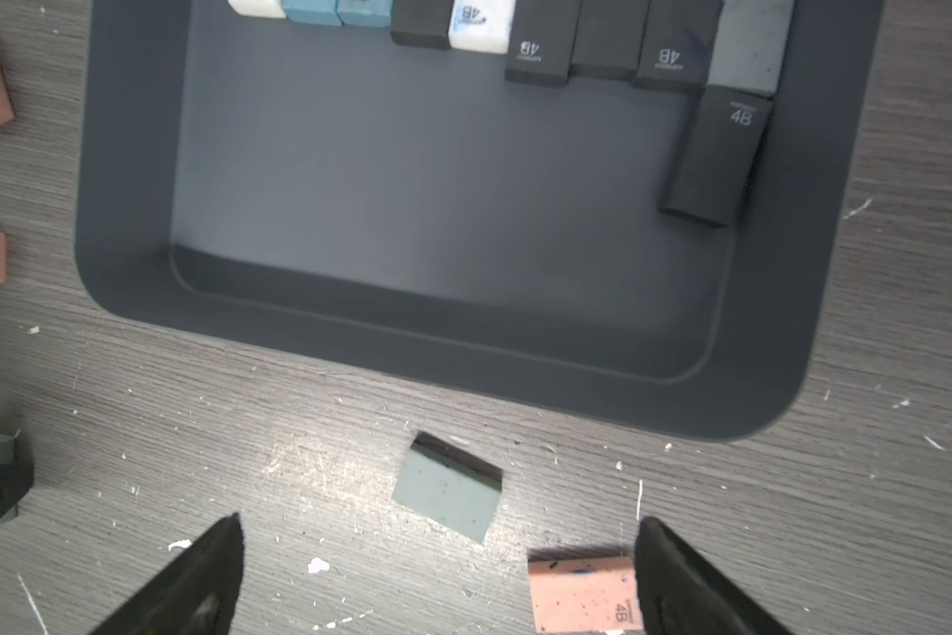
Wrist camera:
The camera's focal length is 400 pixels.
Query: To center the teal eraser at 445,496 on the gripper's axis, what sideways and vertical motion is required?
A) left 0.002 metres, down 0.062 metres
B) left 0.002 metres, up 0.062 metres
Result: A
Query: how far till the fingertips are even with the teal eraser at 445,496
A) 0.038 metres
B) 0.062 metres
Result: B
